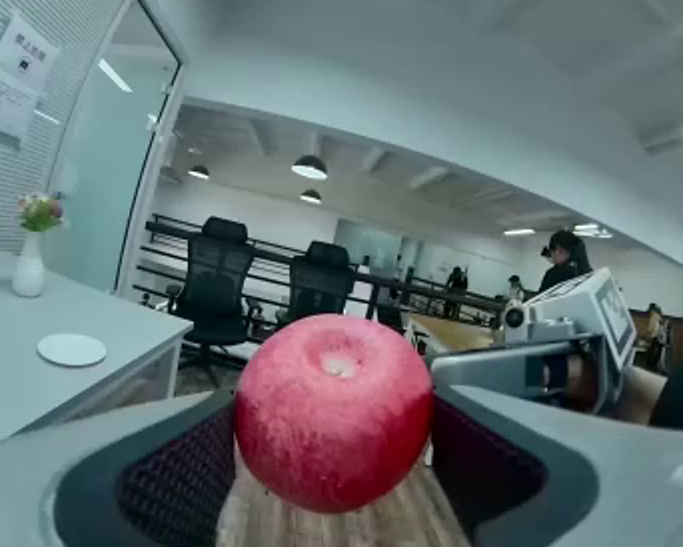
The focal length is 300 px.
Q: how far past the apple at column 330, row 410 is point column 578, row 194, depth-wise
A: 280cm more distance.
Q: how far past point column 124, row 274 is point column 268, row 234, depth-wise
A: 260cm more distance.
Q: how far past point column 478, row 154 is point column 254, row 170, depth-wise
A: 203cm more distance.
